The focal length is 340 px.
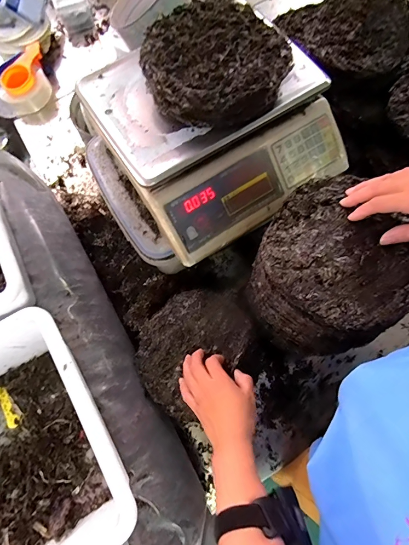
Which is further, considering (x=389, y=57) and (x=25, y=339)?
(x=389, y=57)

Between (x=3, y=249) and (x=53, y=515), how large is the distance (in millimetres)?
347

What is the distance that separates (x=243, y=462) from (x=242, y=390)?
90 mm

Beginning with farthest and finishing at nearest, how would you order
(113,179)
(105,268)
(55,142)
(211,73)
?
(55,142), (105,268), (113,179), (211,73)

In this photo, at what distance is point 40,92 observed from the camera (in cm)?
86.0

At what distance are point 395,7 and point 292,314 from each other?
65.2 cm

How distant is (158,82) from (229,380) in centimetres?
40.7

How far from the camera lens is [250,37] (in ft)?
1.509

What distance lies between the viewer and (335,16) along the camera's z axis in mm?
646

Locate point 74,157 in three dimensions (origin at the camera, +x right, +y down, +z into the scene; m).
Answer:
(-0.313, -0.277, 0.810)

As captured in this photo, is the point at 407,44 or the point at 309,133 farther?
the point at 407,44

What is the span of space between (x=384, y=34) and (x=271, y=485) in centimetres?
84.6

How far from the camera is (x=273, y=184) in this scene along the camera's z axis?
53.4cm

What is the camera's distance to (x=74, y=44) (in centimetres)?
92.2

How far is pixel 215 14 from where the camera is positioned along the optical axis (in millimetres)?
479

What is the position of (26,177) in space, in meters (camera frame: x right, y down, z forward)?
(-0.349, -0.186, 0.656)

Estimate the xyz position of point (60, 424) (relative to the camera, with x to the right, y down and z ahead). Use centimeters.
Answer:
(-19.8, 20.9, 45.9)

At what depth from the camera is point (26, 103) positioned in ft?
2.795

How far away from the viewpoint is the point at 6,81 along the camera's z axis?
2.675 ft

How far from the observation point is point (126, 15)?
0.790 meters

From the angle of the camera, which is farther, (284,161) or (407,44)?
(407,44)

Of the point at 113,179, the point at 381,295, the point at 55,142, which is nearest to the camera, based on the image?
the point at 381,295

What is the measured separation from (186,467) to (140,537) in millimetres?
118
